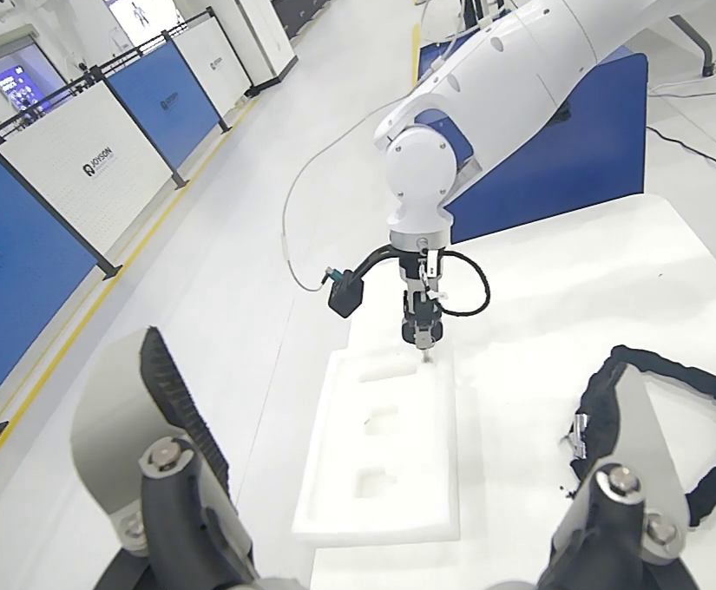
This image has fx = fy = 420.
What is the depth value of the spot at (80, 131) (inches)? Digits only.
138.0

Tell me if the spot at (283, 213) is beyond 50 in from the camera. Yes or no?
yes

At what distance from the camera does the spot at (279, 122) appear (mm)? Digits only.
4704

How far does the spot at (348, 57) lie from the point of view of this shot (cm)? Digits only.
557.9

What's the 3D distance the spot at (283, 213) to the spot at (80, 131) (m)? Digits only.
2.043

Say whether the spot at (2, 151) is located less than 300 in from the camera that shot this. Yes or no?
yes

